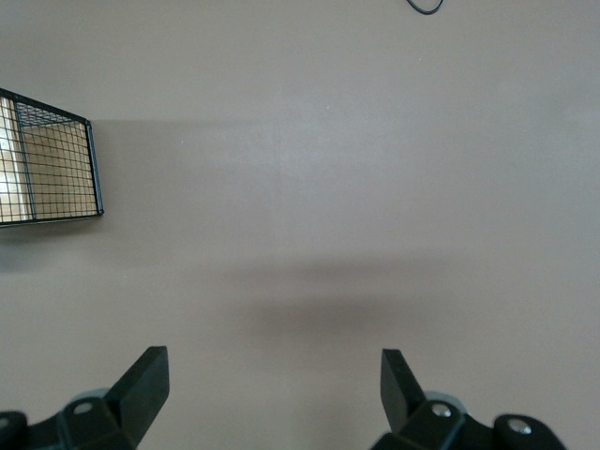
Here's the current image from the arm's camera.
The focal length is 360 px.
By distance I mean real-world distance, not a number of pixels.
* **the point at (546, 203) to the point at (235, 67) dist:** 21.1 inches.
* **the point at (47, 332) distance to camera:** 24.4 inches.
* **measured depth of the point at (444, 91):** 22.0 inches.
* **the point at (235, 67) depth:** 22.3 inches.
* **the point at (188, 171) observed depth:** 23.0 inches.
